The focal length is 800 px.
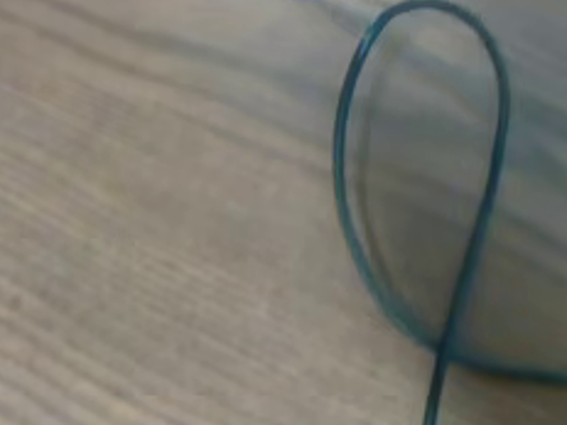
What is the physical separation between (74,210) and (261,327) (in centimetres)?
9.6

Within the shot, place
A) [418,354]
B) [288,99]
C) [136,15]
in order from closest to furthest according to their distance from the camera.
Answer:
[418,354], [288,99], [136,15]

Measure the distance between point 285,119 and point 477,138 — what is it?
0.291 feet

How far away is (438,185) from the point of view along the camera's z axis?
13.94 inches

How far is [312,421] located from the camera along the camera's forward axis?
0.319 metres

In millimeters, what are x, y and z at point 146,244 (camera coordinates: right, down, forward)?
(-55, 13, 356)

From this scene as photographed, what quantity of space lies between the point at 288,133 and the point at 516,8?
13.4 cm

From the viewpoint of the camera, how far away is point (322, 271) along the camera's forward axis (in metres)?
0.343

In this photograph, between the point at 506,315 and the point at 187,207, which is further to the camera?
the point at 187,207

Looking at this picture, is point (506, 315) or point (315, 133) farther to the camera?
point (315, 133)

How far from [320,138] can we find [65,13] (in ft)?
0.457

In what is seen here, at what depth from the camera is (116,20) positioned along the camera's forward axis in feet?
1.327

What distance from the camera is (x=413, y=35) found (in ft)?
1.272

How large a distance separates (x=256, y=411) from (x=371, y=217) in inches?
3.72

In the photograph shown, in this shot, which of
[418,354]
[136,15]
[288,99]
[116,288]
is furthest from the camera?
[136,15]

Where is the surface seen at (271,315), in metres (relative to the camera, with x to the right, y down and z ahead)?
(-0.003, 0.043, 0.338)

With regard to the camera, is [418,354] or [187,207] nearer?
[418,354]

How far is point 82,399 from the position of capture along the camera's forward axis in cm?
33.2

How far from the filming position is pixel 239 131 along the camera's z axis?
374mm

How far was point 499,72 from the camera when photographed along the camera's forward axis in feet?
1.226

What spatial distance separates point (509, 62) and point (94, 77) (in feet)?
0.638

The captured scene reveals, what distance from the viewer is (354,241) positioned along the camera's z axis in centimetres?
34.6

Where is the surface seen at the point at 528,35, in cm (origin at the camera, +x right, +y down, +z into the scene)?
(12.2, -8.8, 38.2)
